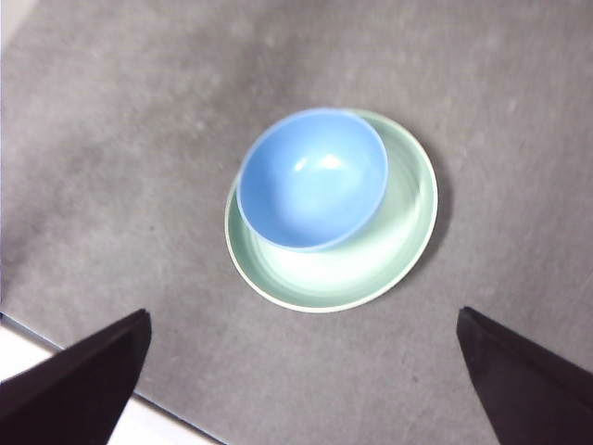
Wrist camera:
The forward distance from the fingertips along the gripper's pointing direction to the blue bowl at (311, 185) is thirty centimetres.
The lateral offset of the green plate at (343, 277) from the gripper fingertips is four centimetres right.
